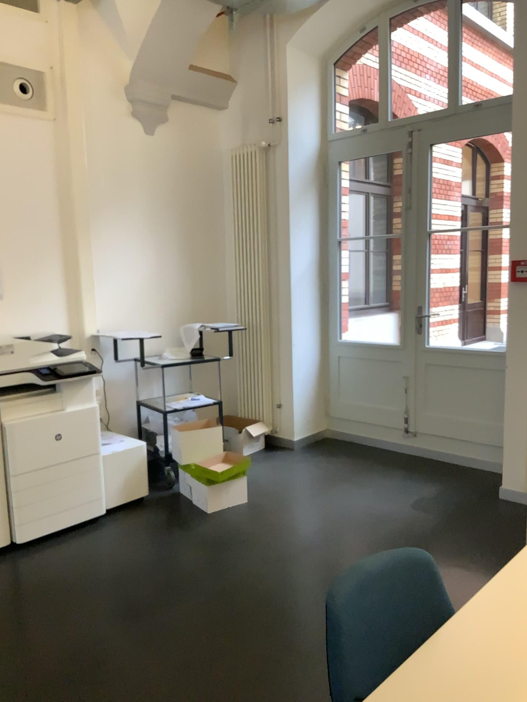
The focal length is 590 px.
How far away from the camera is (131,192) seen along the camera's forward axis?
15.5ft

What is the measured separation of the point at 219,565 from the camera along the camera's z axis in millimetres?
3102

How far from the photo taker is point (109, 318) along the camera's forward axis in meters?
4.62

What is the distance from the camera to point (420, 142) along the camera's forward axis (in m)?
4.52

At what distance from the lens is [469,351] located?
449 cm

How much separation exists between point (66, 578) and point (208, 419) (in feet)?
5.53

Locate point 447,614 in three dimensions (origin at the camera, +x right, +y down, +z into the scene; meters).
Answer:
(0.46, 0.67, 1.46)

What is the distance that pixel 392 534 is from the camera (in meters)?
3.41

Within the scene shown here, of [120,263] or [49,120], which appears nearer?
[49,120]

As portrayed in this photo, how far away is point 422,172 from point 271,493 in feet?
8.83

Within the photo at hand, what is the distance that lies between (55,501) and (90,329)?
1439mm

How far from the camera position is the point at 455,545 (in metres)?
3.26

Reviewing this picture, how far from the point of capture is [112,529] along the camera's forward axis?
3.57 m

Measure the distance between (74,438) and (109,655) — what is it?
148 centimetres

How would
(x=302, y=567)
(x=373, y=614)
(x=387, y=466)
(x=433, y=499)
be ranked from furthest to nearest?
(x=387, y=466)
(x=433, y=499)
(x=302, y=567)
(x=373, y=614)

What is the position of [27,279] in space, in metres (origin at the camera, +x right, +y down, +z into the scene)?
(-1.63, -0.44, 4.09)

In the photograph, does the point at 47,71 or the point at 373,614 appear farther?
the point at 47,71

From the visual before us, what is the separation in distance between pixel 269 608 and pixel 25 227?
9.67 feet

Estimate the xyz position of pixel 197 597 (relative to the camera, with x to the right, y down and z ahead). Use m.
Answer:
(-0.31, 1.21, 2.79)

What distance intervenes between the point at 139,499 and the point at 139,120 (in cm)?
294

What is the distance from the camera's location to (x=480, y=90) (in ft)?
14.1

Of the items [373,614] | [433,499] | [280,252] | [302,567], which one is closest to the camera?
[373,614]

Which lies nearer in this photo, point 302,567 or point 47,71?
point 302,567
